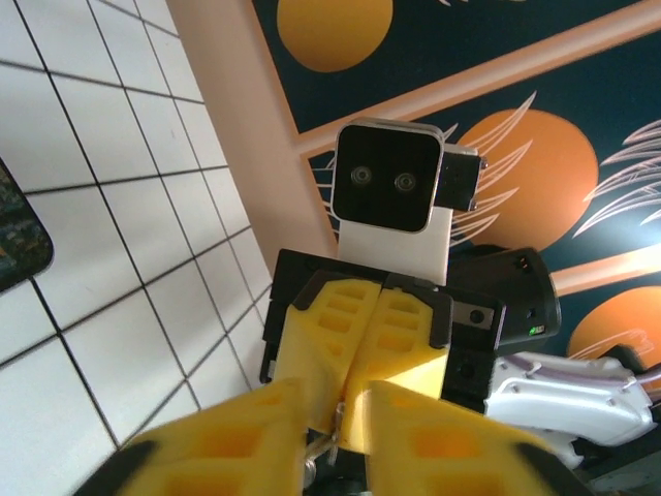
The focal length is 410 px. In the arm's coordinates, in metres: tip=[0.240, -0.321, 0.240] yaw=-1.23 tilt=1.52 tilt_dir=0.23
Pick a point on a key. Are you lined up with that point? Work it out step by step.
Key: pixel (335, 439)
Spot straight below the gripper: left of the image
Error right in the image ≈ 0.012 m
Error up in the image ≈ -0.001 m
Image right, in the arm's axes = (cos(yaw), sin(yaw)) = (cos(-1.23), sin(-1.23)) = (0.334, -0.942)
Image up, in the arm's axes = (-sin(yaw), cos(yaw)) = (0.942, 0.334)
Move = error right × image right + error up × image up = 0.012 × (0.334, -0.942) + (-0.001) × (0.942, 0.334) = (0.003, -0.012) m
Goal = tip + move = (0.240, -0.321) + (0.003, -0.012) = (0.243, -0.333) m
Length of the move = √(0.003² + (-0.012)²) = 0.012 m
Lined up (within 0.02 m)? 0.012 < 0.02, so yes
